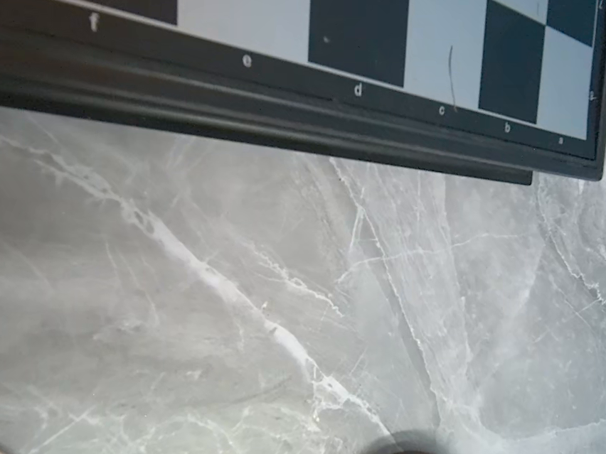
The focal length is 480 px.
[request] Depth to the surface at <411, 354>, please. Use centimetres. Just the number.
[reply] 21.2
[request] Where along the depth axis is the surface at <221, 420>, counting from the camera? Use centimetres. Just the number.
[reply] 16.6
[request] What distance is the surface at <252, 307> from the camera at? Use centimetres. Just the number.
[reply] 17.2
